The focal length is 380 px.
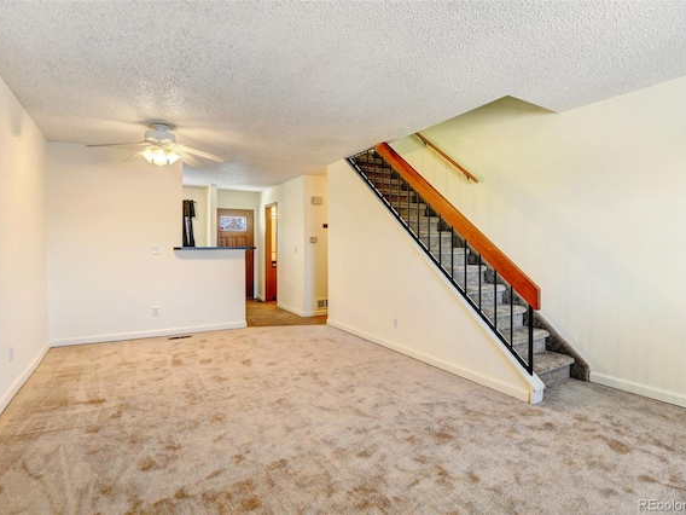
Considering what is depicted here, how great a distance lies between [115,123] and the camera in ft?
11.3

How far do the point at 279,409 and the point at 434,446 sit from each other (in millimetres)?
1054

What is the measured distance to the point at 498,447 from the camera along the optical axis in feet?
7.00

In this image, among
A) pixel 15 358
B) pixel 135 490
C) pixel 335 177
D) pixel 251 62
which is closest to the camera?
pixel 135 490

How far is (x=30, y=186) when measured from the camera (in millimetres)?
3353

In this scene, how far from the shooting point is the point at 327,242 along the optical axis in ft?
18.8

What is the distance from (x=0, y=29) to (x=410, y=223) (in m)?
3.64

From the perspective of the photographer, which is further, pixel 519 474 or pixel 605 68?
pixel 605 68

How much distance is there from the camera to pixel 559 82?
272 centimetres

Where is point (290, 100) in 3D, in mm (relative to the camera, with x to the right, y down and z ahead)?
(-420, -1241, 2973)

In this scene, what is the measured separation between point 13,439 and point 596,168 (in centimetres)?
446

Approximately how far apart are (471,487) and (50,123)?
4431mm

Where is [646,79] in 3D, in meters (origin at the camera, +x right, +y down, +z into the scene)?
(2.11, -1.24, 2.70)

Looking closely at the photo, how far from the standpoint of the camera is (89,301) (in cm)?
429

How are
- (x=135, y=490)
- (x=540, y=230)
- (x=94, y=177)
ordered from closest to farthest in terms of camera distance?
(x=135, y=490) → (x=540, y=230) → (x=94, y=177)

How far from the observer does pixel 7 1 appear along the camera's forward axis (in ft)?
5.70

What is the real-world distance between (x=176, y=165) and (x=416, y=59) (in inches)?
140

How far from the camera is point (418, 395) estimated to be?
2878 millimetres

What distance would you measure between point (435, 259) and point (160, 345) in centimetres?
320

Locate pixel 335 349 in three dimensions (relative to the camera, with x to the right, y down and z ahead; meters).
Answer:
(-0.09, 1.02, 4.13)

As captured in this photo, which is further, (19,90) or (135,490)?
(19,90)

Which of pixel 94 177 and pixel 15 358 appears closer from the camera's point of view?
pixel 15 358

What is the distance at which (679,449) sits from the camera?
2147mm
